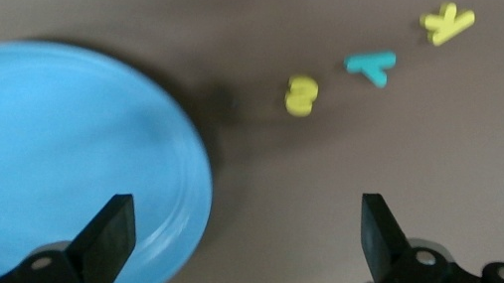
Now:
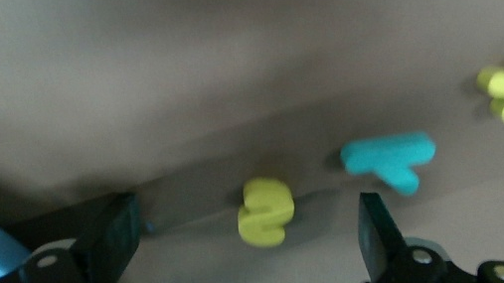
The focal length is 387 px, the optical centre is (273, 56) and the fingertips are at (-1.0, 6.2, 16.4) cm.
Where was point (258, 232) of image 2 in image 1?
[297, 107]
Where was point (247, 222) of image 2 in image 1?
[291, 100]
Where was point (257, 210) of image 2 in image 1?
[297, 93]
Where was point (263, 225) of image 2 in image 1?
[300, 102]
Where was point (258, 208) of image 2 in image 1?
[298, 90]
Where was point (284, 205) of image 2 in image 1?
[312, 89]
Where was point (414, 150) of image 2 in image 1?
[383, 60]
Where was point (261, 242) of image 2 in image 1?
[299, 112]
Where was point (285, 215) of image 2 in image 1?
[312, 97]
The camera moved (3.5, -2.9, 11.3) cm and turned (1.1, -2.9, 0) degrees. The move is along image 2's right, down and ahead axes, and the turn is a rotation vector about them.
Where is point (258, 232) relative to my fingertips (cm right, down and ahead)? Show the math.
In image 1: (297, 107)
Lens distortion: small
With the camera's turn undone = (297, 107) rotated by (-1.1, 2.9, 0) degrees = (317, 115)
Parallax in y = 115 - 232 = -117 px
Pixels from centre = 115 - 56 = 59 px
Depth = (focal length × move down - pixels from centre × move ahead) / parallax = (387 × (-2.9) - 59 × 11.3) / (-117) = (-1122.3 - 666.7) / (-117) = -1789 / (-117) = 15.3 cm
Right of the camera = (x - centre x) × depth / focal length = (258 - 273) × 15.3 / 387 = -0.6 cm
Down from the camera = (y - centre y) × depth / focal length = (232 - 56) × 15.3 / 387 = 7.0 cm
Offset = (right, down, depth) - fingertips = (-0.6, 7.0, 15.3) - (-1.0, 6.2, 16.4) = (0.4, 0.8, -1.1) cm
Between the fingers? yes
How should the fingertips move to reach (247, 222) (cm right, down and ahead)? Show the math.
In image 1: (291, 100)
Lens distortion: small
With the camera's turn undone = (291, 100) rotated by (-1.1, 2.9, 0) degrees = (311, 108)
Parallax in y = 108 - 222 = -114 px
Pixels from centre = 108 - 56 = 52 px
Depth = (focal length × move down - pixels from centre × move ahead) / parallax = (387 × (-2.9) - 52 × 11.3) / (-114) = (-1122.3 - 587.6) / (-114) = -1709.9 / (-114) = 15.0 cm
Right of the camera = (x - centre x) × depth / focal length = (247 - 273) × 15.0 / 387 = -1.0 cm
Down from the camera = (y - centre y) × depth / focal length = (222 - 56) × 15.0 / 387 = 6.4 cm
Offset = (right, down, depth) - fingertips = (-1.0, 6.4, 15.0) - (-1.0, 6.2, 16.4) = (0.0, 0.2, -1.4) cm
Between the fingers? yes
